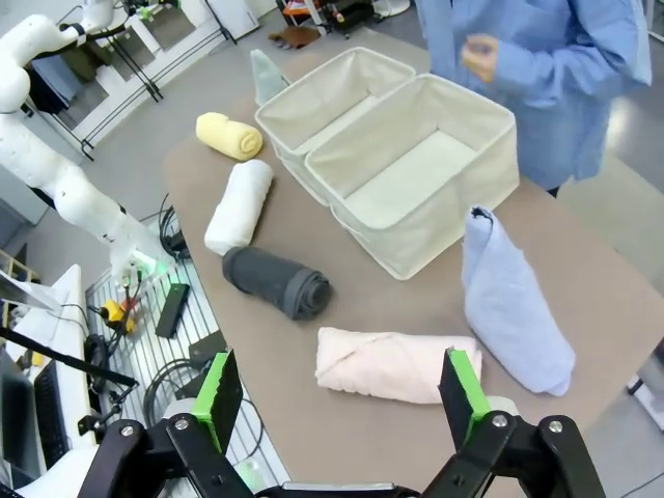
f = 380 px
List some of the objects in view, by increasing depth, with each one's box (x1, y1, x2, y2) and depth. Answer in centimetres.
1. light blue rolled towel: [462, 206, 576, 396], 40.0 cm
2. white rolled towel: [315, 327, 481, 404], 44.5 cm
3. dark gray rolled towel: [223, 247, 331, 321], 55.5 cm
4. beige fabric storage bin: [306, 75, 519, 280], 68.1 cm
5. white rolled towel: [204, 160, 274, 256], 68.6 cm
6. black keyboard: [34, 361, 68, 469], 75.3 cm
7. beige fabric storage bin: [255, 48, 415, 205], 78.6 cm
8. yellow rolled towel: [196, 112, 264, 162], 82.4 cm

